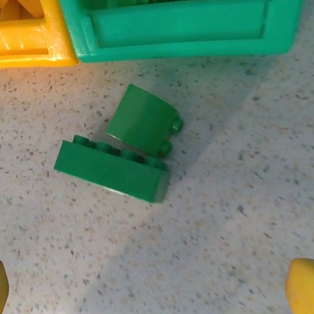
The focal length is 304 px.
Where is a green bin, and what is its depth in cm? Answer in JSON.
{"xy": [179, 28], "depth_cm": 16.1}
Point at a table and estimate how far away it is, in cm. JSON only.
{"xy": [279, 207], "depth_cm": 17.5}
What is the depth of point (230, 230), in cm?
18.0
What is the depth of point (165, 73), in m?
0.201
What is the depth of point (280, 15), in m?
0.145
